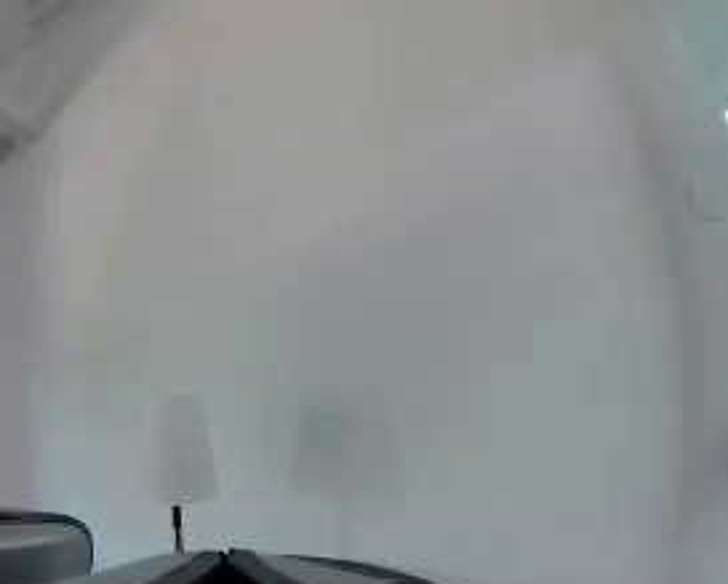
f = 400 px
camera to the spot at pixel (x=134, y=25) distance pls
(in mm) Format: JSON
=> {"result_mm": 1150}
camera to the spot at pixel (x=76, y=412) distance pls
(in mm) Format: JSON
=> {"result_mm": 885}
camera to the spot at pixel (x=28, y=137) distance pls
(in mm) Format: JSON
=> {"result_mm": 1111}
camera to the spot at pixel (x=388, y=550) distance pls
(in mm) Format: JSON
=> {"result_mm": 759}
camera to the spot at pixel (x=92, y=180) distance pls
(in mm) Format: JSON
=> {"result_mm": 1031}
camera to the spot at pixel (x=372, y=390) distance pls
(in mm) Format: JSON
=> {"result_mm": 837}
